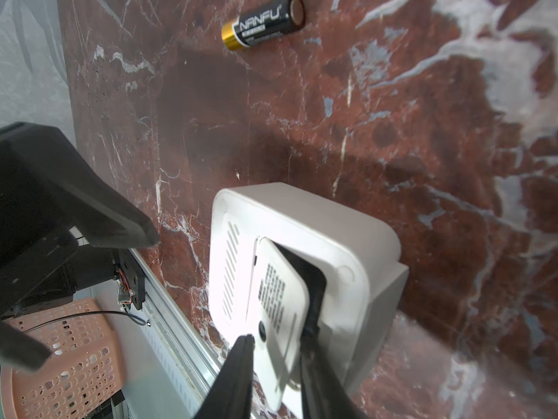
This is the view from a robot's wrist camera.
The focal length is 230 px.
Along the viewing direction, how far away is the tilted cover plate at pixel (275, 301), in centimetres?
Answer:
about 9.6 centimetres
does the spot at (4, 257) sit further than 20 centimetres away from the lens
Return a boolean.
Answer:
false
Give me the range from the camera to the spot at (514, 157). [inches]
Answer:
about 3.0 inches
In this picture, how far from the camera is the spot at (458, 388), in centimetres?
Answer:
about 9.8 centimetres
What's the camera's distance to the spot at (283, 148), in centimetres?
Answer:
about 13.6 centimetres
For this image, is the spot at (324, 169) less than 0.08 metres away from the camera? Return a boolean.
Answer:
false
